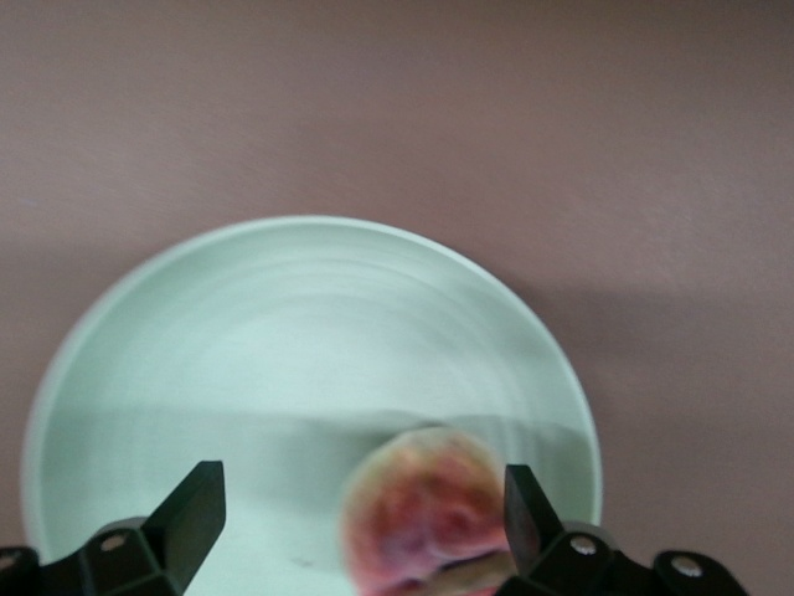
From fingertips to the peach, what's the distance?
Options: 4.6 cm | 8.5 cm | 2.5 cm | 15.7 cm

2.5 cm

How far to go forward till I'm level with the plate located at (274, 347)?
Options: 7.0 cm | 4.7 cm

4.7 cm

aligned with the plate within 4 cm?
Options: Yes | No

No

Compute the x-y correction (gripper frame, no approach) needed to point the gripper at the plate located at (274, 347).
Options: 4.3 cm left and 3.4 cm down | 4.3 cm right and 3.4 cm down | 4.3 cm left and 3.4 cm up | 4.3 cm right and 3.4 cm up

4.3 cm left and 3.4 cm up

